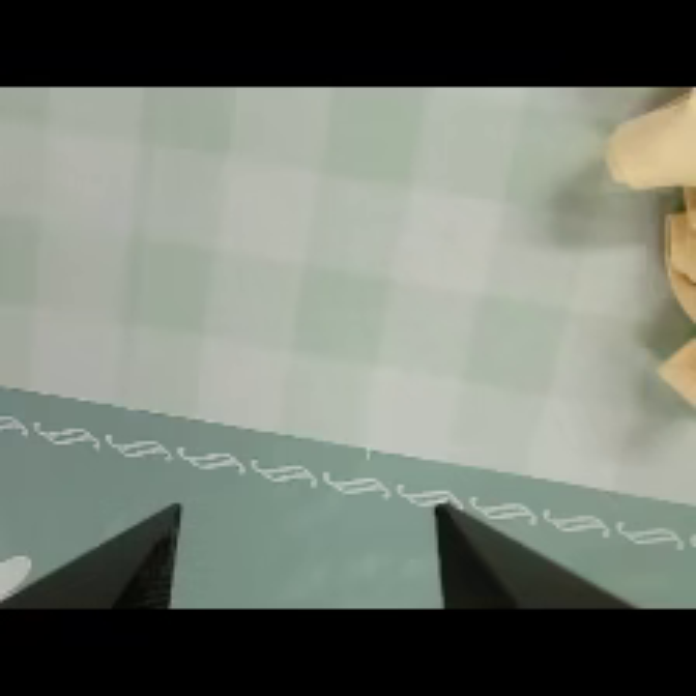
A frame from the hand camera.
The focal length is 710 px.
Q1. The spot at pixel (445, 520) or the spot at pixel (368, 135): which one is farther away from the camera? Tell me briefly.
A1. The more distant is the spot at pixel (368, 135).

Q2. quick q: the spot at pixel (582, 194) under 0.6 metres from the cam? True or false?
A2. True

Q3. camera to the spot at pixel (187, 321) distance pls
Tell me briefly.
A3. 0.332 metres.

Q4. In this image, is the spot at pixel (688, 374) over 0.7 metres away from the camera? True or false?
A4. False

